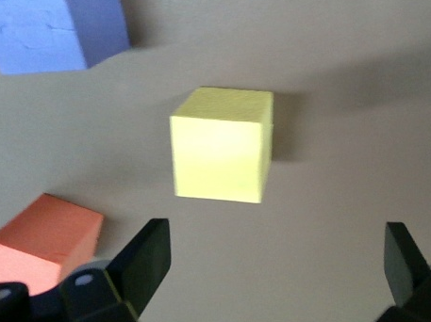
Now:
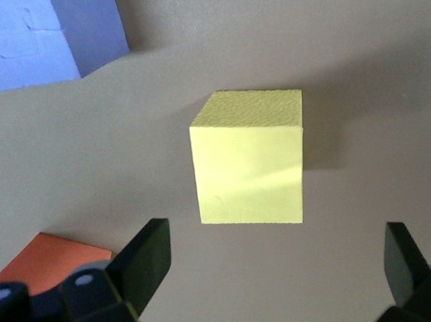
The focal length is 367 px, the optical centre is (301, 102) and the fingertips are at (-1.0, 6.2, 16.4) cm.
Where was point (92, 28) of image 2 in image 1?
[100, 28]
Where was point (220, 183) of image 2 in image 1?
[193, 164]
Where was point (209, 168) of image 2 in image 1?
[185, 151]
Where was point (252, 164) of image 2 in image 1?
[220, 151]
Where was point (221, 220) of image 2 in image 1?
[192, 195]
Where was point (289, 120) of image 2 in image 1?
[253, 117]
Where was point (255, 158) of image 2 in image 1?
[222, 146]
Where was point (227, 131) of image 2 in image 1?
[201, 122]
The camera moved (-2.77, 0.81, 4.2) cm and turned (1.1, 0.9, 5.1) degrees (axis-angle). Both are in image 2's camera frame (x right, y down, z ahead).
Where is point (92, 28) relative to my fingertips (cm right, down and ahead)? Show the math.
Match in image 1: (100, 28)
Lens distortion: small
With the camera's turn undone = (100, 28) rotated by (-1.1, -0.9, -5.1) degrees = (88, 53)
Shift in y = 53 - 28 = 25 px
Pixels from centre = 53 - 102 = -49 px
Depth = (focal length × move down - pixels from centre × move ahead) / shift = (367 × 0.81 - (-49) × 4.2) / 25 = (297.27 - (-205.8)) / 25 = 503.07 / 25 = 20.1 cm
Right of the camera = (x - centre x) × depth / focal length = (92 - 301) × 20.1 / 367 = -11.4 cm
Down from the camera = (y - centre y) × depth / focal length = (28 - 102) × 20.1 / 367 = -4.1 cm
From the fingertips = (right, down, depth) - fingertips = (-11.4, -4.1, 20.1) - (-1.0, 6.2, 16.4) = (-10.4, -10.3, 3.7) cm
Between the fingers? no
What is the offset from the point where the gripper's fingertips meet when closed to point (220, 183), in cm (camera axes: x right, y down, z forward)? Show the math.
Match in image 1: (193, 164)
Lens distortion: small
With the camera's turn undone = (193, 164) rotated by (-1.1, -0.9, -5.1) degrees = (193, 181)
Shift in x = 193 - 220 = -27 px
Pixels from centre = 193 - 301 = -108 px
Depth = (focal length × move right - pixels from centre × move ahead) / shift = (367 × (-2.77) - (-108) × 4.2) / (-27) = (-1016.59 - (-453.6)) / (-27) = -562.99 / (-27) = 20.9 cm
Right of the camera = (x - centre x) × depth / focal length = (220 - 301) × 20.9 / 367 = -4.6 cm
Down from the camera = (y - centre y) × depth / focal length = (183 - 102) × 20.9 / 367 = 4.6 cm
From the fingertips = (right, down, depth) - fingertips = (-4.6, 4.6, 20.9) - (-1.0, 6.2, 16.4) = (-3.6, -1.6, 4.5) cm
Between the fingers? no
